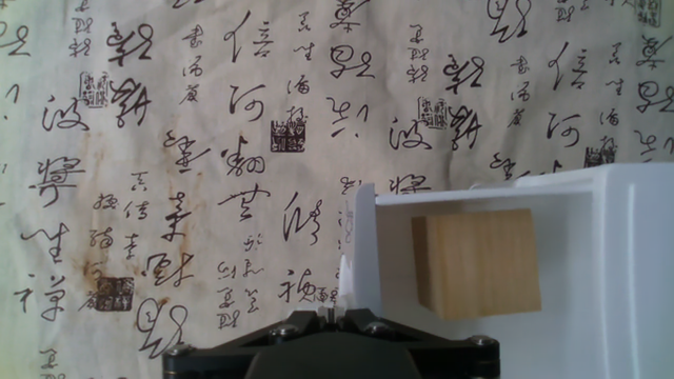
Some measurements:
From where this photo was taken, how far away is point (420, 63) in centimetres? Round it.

about 45cm

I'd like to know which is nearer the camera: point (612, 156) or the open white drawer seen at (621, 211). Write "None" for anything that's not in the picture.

the open white drawer seen at (621, 211)

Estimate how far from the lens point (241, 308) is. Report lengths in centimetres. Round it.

about 42cm

